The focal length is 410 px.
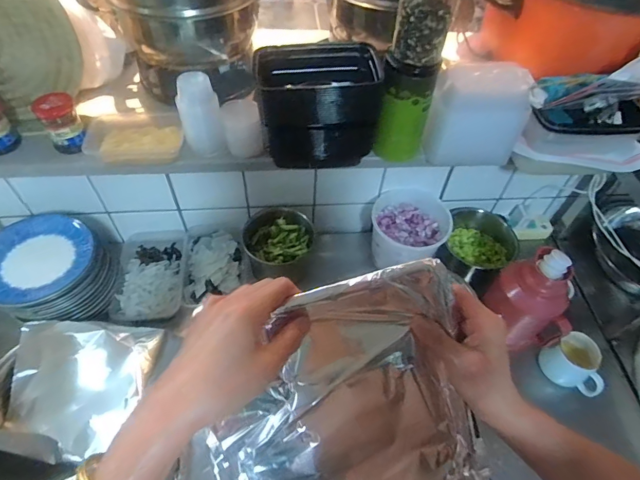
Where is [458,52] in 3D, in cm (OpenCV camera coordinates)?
(36.2, -49.0, 106.4)

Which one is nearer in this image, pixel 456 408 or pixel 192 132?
pixel 456 408

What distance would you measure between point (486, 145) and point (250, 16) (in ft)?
1.762

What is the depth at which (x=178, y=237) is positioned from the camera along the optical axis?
95.3cm

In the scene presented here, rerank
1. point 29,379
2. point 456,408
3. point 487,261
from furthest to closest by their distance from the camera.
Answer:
point 487,261 → point 29,379 → point 456,408

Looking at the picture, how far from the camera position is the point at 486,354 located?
36.6cm

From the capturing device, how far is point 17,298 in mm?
726

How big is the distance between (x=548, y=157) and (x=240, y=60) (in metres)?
0.675

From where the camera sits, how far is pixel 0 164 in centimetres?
77.4

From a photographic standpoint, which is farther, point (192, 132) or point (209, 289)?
point (209, 289)

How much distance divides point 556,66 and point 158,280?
1.023m

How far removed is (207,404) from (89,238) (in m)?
0.639

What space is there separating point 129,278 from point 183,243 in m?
0.134

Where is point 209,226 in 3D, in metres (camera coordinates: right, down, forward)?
(-0.254, -0.031, 0.957)

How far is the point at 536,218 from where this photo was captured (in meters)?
1.029

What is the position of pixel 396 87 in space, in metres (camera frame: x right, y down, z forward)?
(0.129, -0.259, 0.694)

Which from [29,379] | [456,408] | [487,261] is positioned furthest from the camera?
[487,261]

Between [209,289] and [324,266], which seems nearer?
[209,289]

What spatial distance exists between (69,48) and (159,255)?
0.425 metres

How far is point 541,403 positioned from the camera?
0.899 m

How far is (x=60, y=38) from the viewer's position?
0.694m

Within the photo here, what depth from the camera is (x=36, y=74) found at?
2.423 feet

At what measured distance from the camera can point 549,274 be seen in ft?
2.419
